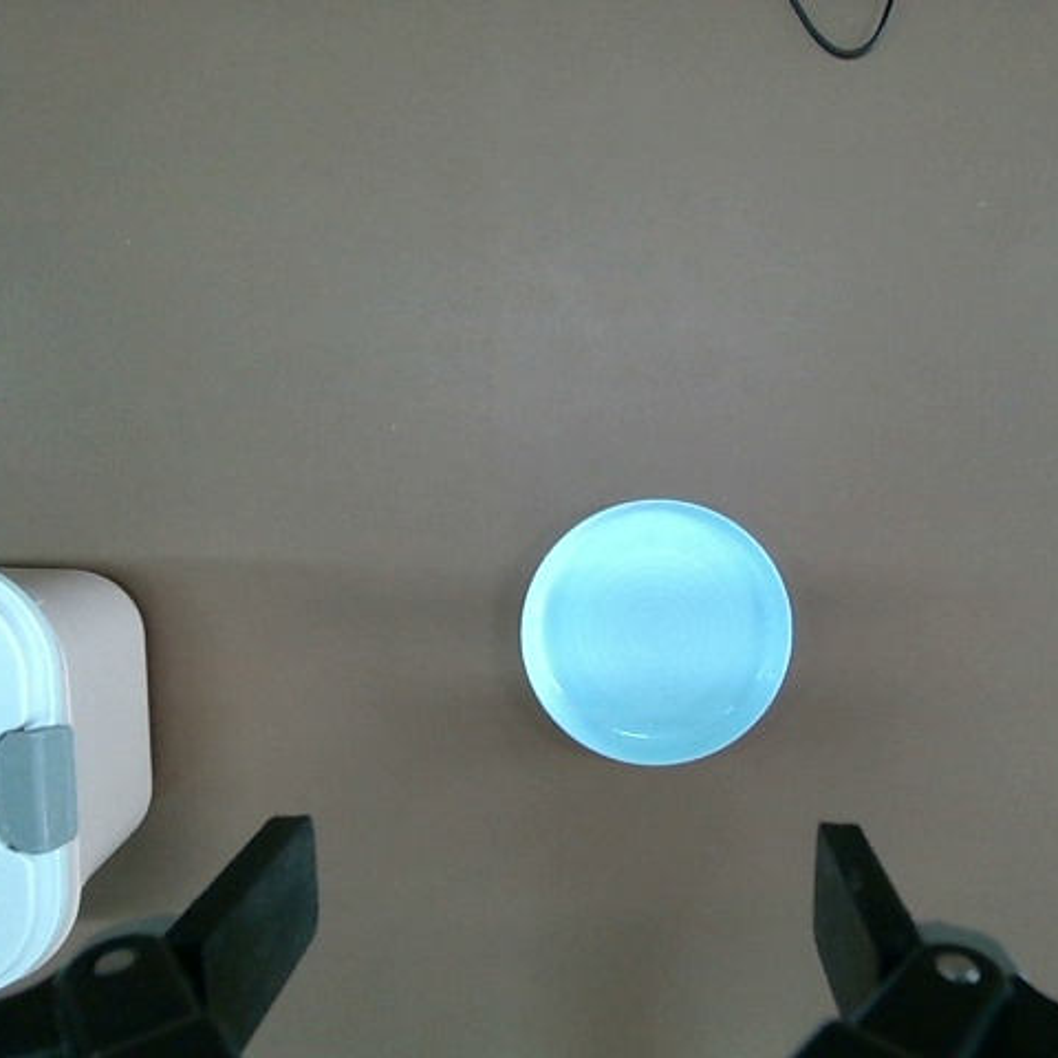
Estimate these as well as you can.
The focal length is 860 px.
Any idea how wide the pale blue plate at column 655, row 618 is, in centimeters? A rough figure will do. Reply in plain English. That'd be about 18 cm.
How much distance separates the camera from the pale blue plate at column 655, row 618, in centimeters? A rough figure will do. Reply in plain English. 59 cm, roughly.
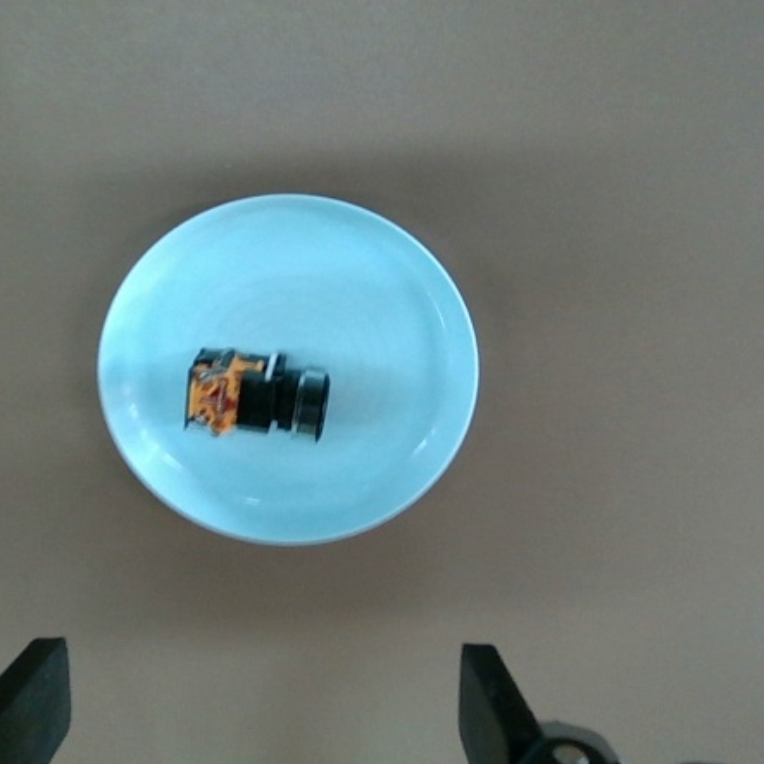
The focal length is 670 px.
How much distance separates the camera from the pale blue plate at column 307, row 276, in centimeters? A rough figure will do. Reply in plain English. 32 cm, roughly.
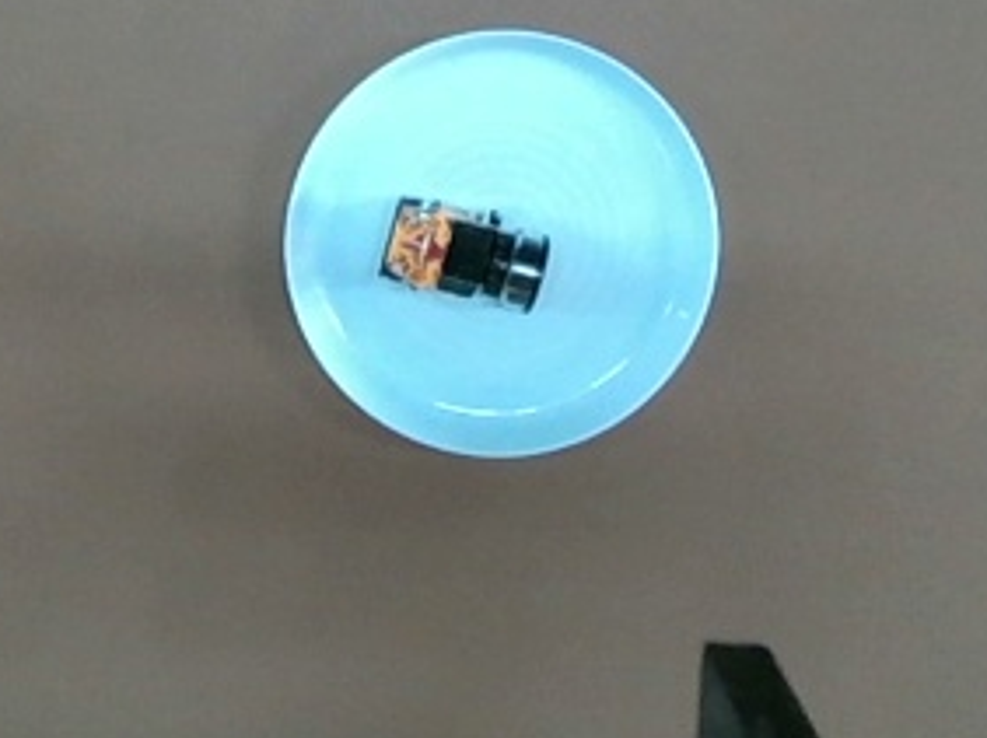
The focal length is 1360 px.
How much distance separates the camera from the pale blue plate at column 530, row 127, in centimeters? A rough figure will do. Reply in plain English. 58 cm, roughly.
